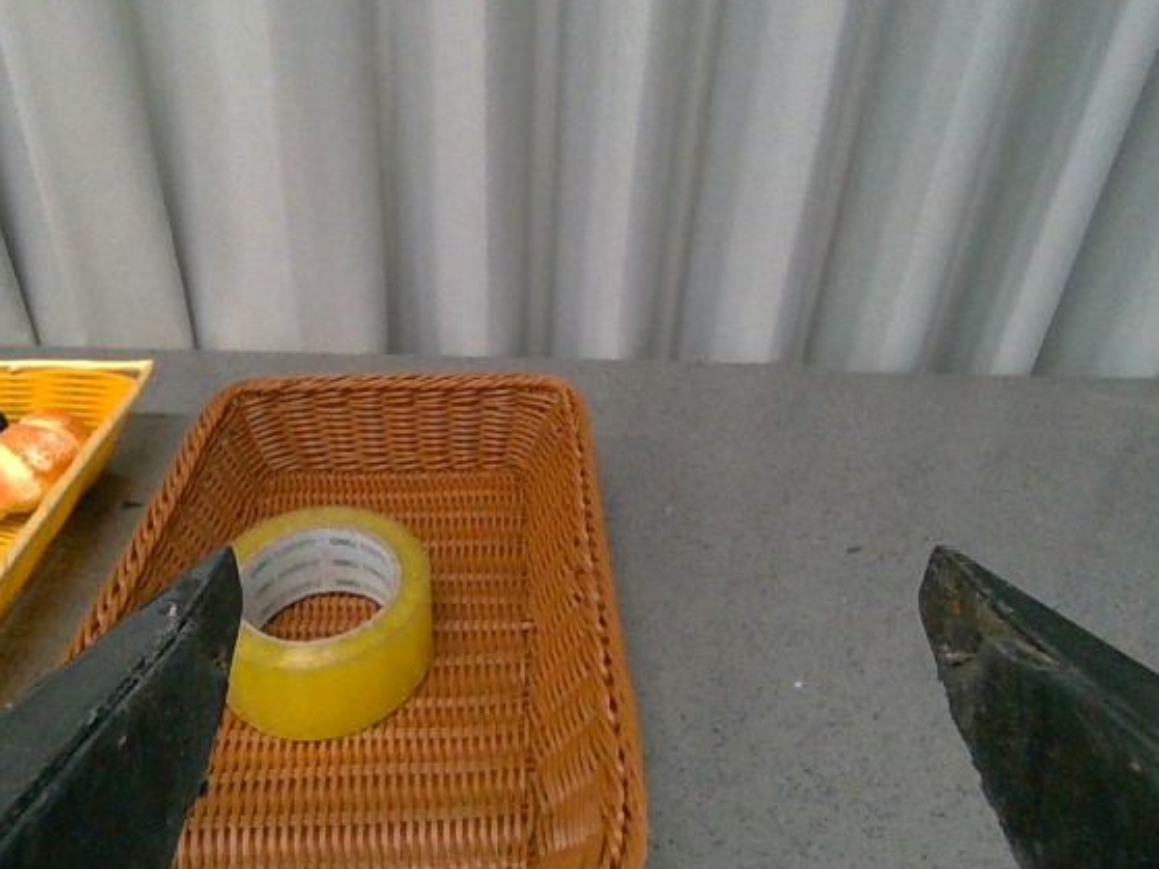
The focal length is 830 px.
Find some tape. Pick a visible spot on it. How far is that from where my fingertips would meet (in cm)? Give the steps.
Where the fingertips would meet: at (562, 567), depth ≈ 10.0 cm
Tape: at (303, 691), depth ≈ 36.1 cm
Ahead = object depth - fingertip depth = 36.1 - 10.0 = 26.1 cm
Right of the fingertips ≈ -9.3 cm
Down from the fingertips ≈ 11.3 cm
Distance = √(ahead² + right² + down²) = √(26.1² + (-9.3)² + 11.3²) = 29.9 cm
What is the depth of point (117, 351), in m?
0.735
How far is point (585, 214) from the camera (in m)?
0.691
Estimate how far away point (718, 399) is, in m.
0.675
